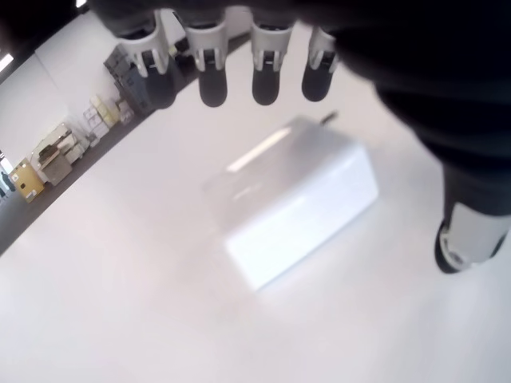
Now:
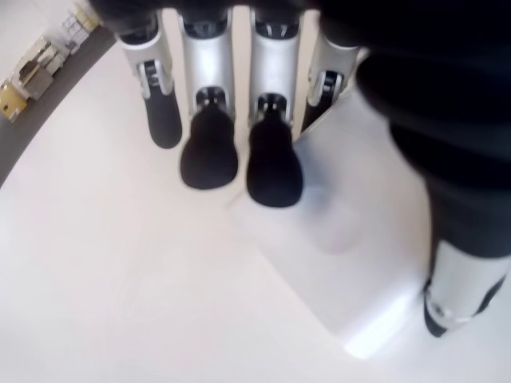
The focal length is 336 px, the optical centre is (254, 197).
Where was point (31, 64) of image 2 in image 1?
[51, 148]
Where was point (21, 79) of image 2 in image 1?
[40, 161]
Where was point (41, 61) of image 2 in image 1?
[61, 148]
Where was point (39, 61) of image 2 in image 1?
[59, 147]
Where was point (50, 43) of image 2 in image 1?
[71, 131]
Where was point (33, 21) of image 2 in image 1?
[56, 104]
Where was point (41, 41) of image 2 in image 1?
[61, 127]
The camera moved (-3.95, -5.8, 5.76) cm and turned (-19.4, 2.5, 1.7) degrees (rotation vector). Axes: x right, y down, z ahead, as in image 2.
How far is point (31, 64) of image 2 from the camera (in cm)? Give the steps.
In image 1: (51, 148)
Lens distortion: too large to triangulate
Depth by eye ≈ 375.3 cm
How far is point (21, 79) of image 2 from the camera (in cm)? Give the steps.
In image 1: (40, 161)
Lens distortion: too large to triangulate
Depth by eye ≈ 369.7 cm
